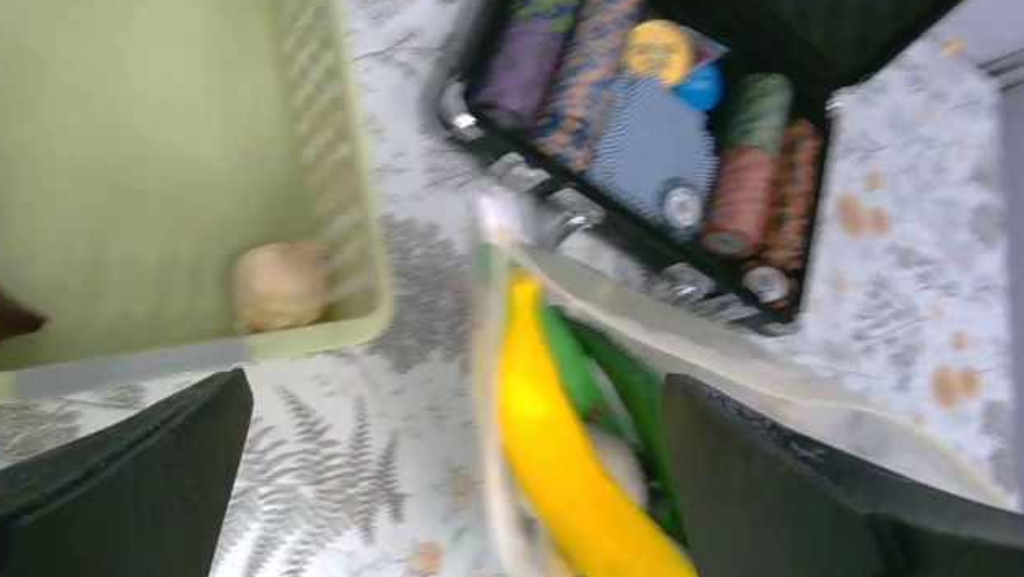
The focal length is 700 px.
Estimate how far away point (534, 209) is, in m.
0.448
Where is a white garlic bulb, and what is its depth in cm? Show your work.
Location: (277, 282)
Edges: (232, 291), (327, 281)
Size in the image = sqrt((327 - 232)^2 + (291 - 281)^2) = 96 px
Real size ≈ 4.5 cm
Distance from the camera = focal length * real size / size in the image = 700 * 4.5 / 96 = 32.8 cm
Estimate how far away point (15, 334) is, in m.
0.296
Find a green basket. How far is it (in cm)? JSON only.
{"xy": [176, 361], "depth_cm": 26.1}
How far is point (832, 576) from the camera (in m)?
0.080
